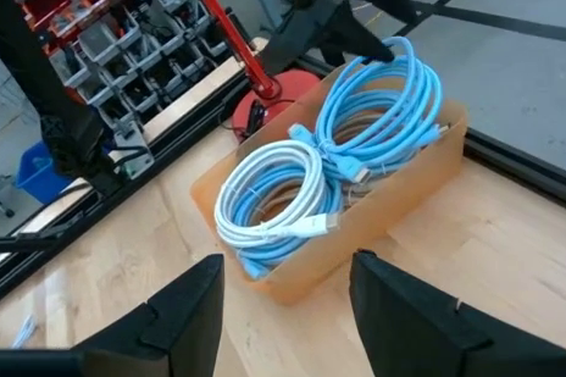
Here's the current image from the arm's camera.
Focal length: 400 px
**Question:** Find an orange bin. Give the pixel, then the depth in mm. Answer "absent" if you can't see it.
**Answer:** (405,178), 364 mm

